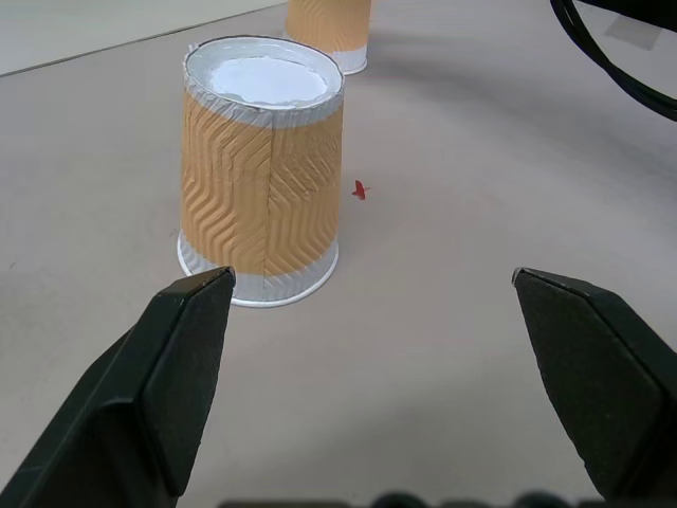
Which is nearer to us in this shot, point (x=205, y=357) or point (x=535, y=221)?
Answer: Point (x=205, y=357).
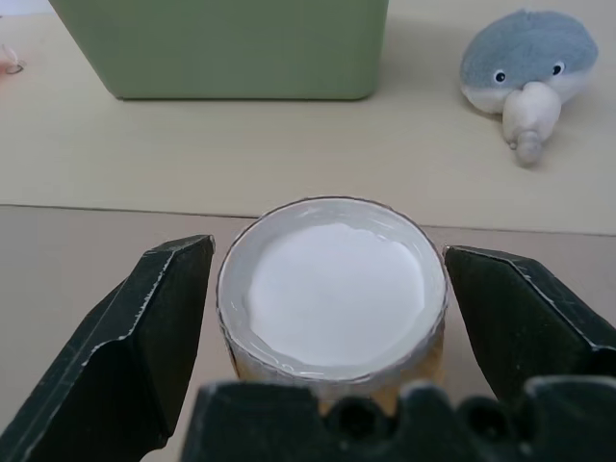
Which is nearer to us in this shot, point (x=529, y=78) or point (x=141, y=420)?
Answer: Point (x=141, y=420).
